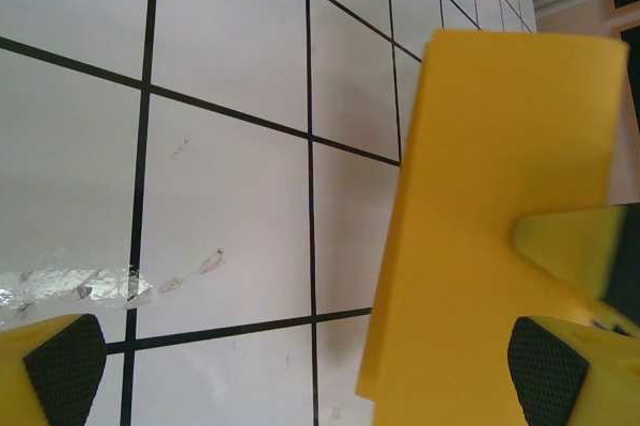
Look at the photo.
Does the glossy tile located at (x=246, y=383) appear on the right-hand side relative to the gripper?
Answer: No
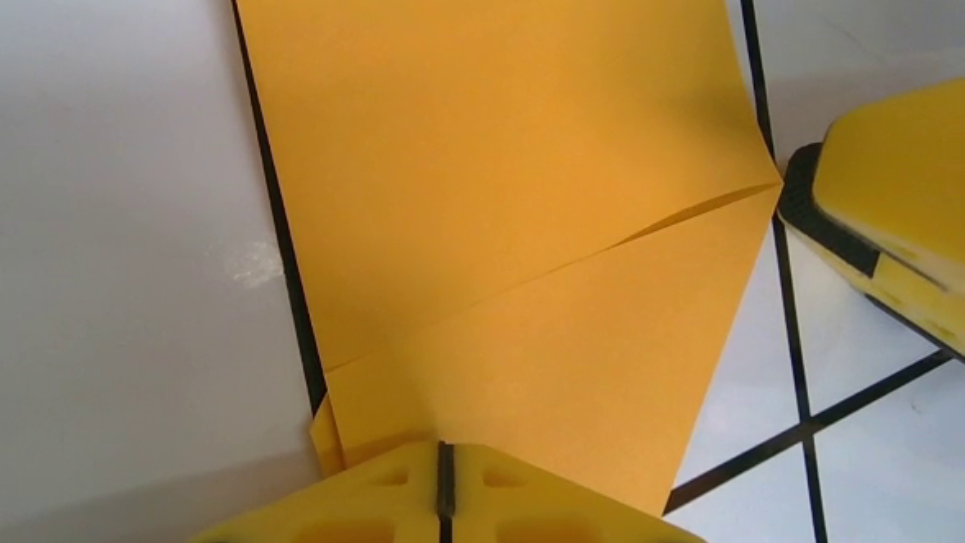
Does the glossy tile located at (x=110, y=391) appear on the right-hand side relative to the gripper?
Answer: No
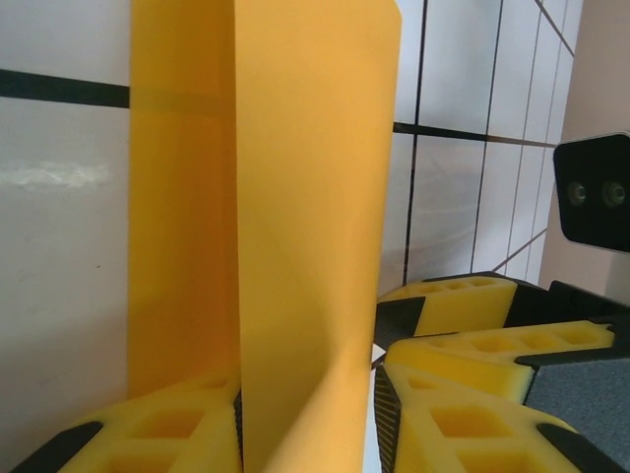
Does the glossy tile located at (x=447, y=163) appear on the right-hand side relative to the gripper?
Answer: Yes
